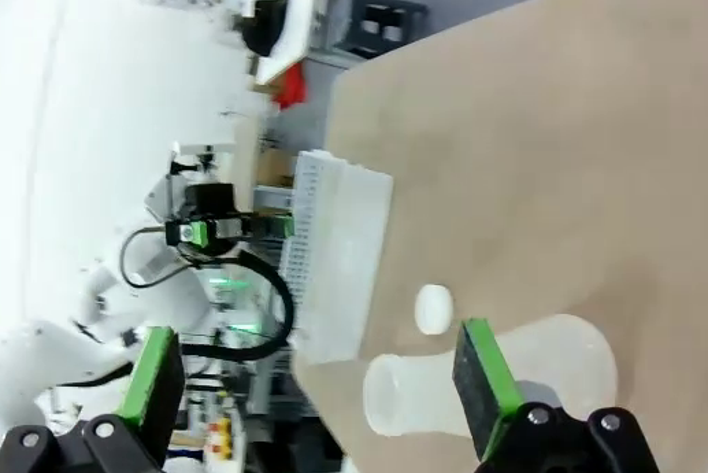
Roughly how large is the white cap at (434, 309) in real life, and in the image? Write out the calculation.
Actual size ≈ 5.3 cm
Edges: (434, 284), (434, 333)
Size in pixels = 333 − 284 = 49 px
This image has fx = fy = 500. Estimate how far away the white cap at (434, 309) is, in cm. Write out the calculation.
Distance = focal length × actual size / size in pixels = 500 × 5.3 / 49 = 54.1 cm
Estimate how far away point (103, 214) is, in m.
3.90
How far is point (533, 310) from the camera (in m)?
0.38
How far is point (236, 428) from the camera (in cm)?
189.1
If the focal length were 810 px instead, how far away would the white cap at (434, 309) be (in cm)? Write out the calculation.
Distance = focal length × actual size / size in pixels = 810 × 5.3 / 49 = 87.6 cm
